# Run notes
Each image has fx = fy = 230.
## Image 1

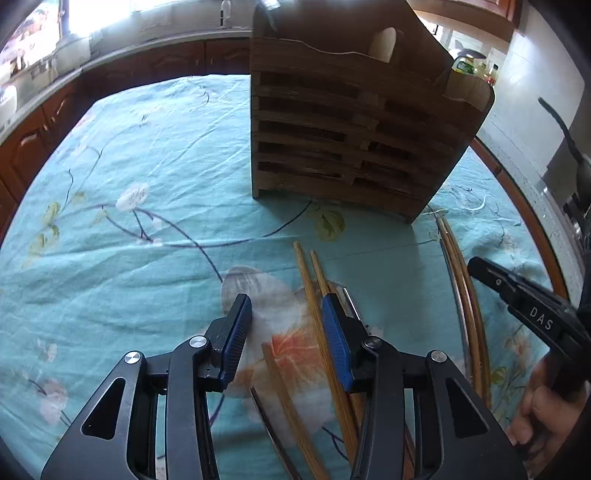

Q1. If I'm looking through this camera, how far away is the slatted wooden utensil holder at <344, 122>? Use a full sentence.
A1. The range from the camera to the slatted wooden utensil holder at <344, 122> is 11.3 centimeters.

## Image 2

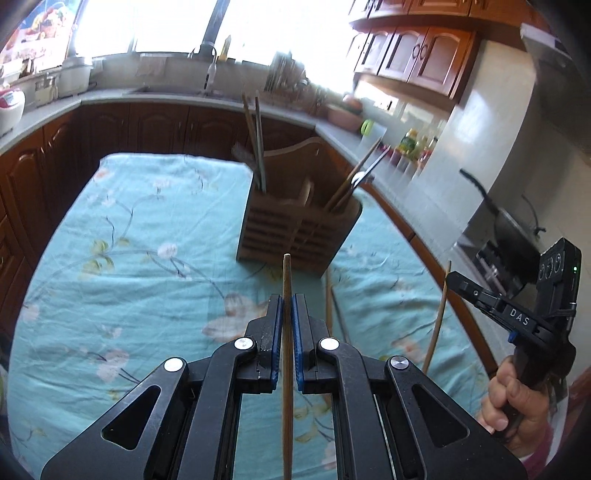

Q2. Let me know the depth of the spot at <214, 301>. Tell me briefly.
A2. The spot at <214, 301> sits 26.7 centimeters from the camera.

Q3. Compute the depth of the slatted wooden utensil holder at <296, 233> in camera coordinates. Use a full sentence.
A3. As far as I can tell, the slatted wooden utensil holder at <296, 233> is 30.2 centimeters from the camera.

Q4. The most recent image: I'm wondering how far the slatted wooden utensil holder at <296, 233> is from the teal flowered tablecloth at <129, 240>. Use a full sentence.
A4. Measured point to point, the teal flowered tablecloth at <129, 240> and the slatted wooden utensil holder at <296, 233> are 24.6 centimeters apart.

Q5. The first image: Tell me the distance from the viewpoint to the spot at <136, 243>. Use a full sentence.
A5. The distance between the lens and the spot at <136, 243> is 13.4 centimeters.

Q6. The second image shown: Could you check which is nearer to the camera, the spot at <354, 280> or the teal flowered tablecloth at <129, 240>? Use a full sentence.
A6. Of the two, the spot at <354, 280> and the teal flowered tablecloth at <129, 240>, the one nearest the camera is the teal flowered tablecloth at <129, 240>.

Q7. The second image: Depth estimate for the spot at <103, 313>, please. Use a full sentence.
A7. The spot at <103, 313> has a depth from the camera of 19.3 centimeters.

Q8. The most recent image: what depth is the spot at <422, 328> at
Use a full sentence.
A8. The estimated depth of the spot at <422, 328> from the camera is 33.3 centimeters.

